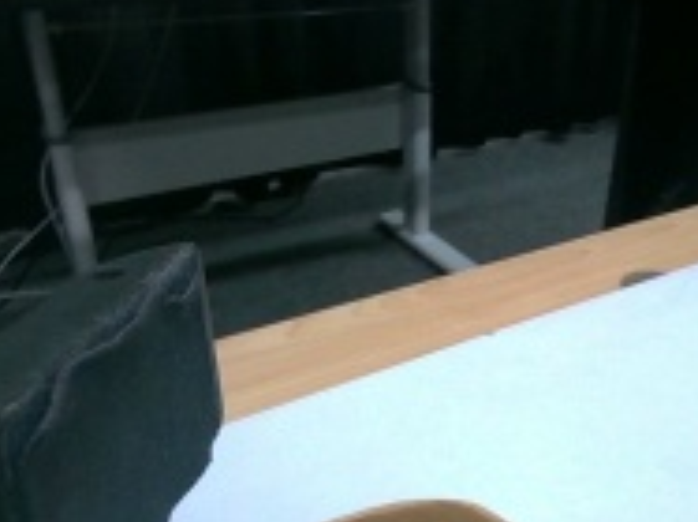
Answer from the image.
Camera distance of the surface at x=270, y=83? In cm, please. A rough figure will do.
about 205 cm
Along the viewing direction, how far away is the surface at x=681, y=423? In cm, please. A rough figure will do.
about 36 cm
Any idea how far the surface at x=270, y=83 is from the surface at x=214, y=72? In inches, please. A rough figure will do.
about 5 in
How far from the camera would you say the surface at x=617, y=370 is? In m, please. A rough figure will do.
about 0.40 m
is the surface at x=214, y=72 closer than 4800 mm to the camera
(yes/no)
yes
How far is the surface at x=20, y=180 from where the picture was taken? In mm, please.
about 2115 mm
